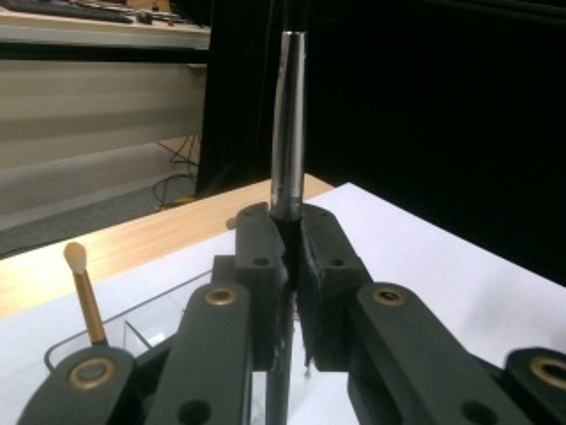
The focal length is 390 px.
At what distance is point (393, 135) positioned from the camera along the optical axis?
126.7 centimetres

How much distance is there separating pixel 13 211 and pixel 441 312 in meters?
1.623

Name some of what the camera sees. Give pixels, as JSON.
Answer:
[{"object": "upright makeup brush handle", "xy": [289, 124]}]

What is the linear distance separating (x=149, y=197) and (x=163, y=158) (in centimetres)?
35.2

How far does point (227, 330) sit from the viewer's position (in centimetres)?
6.1

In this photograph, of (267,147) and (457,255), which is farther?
(267,147)

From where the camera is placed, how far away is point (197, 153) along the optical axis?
218.1cm

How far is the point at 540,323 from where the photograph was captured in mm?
460

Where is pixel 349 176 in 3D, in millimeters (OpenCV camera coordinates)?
(236, -132, 1424)

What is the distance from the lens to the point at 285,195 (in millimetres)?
93

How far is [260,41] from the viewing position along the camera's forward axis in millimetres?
1425

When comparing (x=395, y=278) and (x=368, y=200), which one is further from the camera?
(x=368, y=200)

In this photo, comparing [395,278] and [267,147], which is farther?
[267,147]

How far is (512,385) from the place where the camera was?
0.058 meters

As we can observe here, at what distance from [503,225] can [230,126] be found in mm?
985

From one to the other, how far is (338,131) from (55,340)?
1.242 m

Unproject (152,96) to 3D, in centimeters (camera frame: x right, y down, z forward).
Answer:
(-58.6, -52.2, 167.3)

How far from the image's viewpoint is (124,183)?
1.879m
